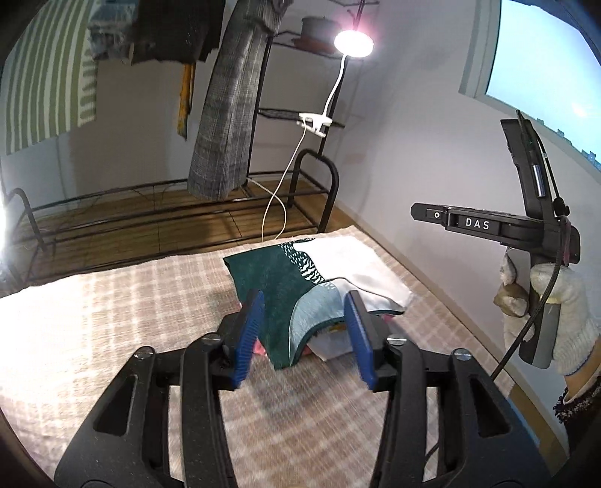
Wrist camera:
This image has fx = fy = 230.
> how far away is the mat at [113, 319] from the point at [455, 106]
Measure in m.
1.348 m.
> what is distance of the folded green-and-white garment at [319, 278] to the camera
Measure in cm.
36.2 cm.
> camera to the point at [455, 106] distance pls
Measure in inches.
29.4 in.
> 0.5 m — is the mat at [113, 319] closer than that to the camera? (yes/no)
Yes.
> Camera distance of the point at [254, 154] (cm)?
142.3 cm.
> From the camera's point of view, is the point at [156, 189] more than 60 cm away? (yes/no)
Yes.
